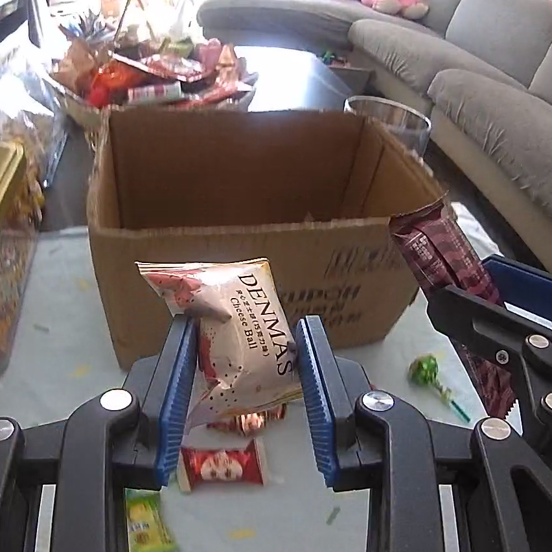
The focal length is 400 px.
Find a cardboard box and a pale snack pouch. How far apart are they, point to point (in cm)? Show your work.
Cardboard box: at (302, 190), depth ~ 38.1 cm
Pale snack pouch: at (249, 353), depth ~ 10.6 cm
Offset across the image ~ 8.8 cm
Depth offset = 38.1 - 10.6 = 27.5 cm
Total distance = sqrt(offset across the image**2 + depth offset**2) = sqrt(8.8**2 + 27.5**2) = 28.9 cm
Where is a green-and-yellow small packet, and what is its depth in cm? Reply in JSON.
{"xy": [148, 532], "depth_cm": 18.8}
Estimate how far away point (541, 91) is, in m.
1.230
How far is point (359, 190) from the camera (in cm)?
37.2
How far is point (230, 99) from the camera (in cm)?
46.5
